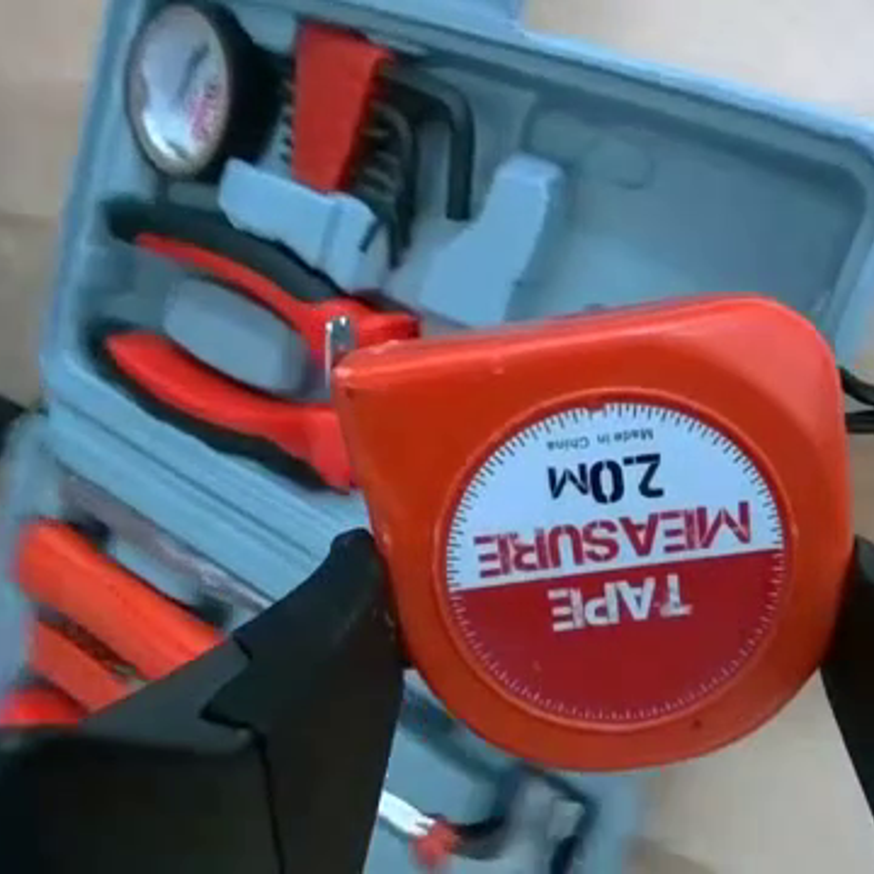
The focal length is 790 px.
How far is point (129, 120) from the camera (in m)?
0.211
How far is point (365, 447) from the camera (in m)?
0.092
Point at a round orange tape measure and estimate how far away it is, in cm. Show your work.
Pixel: (600, 452)
Edge pixels: (575, 316), (646, 767)
Size in the image = sqrt((646 - 575)**2 + (767 - 316)**2) = 457 px
Real size ~ 5.7 cm
Distance = focal length * real size / size in the image = 790 * 5.7 / 457 = 9.9 cm
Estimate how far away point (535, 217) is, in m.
0.167
